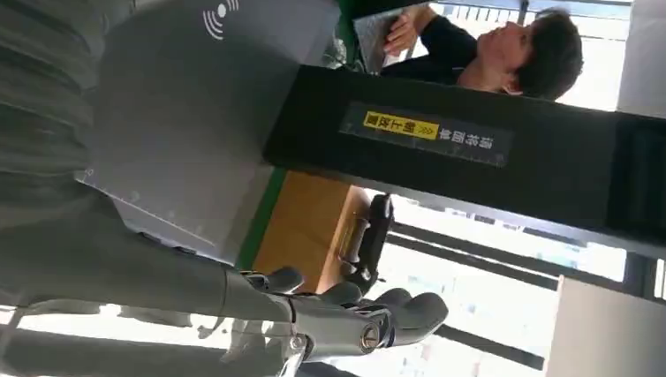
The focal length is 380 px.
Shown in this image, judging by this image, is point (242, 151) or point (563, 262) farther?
point (563, 262)

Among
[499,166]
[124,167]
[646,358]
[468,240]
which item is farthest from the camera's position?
[468,240]

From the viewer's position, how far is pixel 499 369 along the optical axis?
270.2 cm

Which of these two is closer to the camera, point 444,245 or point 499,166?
point 499,166

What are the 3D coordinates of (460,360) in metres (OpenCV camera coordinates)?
(0.959, 1.294, 2.805)

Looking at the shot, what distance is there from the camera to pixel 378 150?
18.79 inches

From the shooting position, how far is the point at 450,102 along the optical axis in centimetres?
47.5

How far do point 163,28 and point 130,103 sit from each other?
71 millimetres

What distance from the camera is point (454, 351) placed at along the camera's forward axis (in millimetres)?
2840

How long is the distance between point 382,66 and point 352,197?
51.3cm

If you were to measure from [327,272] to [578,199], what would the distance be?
0.370 meters

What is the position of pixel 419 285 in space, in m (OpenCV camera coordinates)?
(0.714, 0.804, 3.126)

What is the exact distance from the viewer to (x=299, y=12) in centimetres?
52.6

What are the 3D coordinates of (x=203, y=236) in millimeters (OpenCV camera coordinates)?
(-149, 55, 445)

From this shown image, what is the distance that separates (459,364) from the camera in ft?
9.168

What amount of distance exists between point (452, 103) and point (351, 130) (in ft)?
0.433

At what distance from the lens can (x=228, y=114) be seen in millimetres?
434

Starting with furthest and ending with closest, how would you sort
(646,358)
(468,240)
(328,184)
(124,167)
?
(468,240)
(646,358)
(328,184)
(124,167)

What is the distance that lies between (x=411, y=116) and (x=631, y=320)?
2.714m

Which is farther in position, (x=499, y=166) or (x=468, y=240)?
(x=468, y=240)

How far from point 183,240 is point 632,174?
486 millimetres

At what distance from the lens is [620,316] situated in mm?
2326

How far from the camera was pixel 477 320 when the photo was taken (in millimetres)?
2884
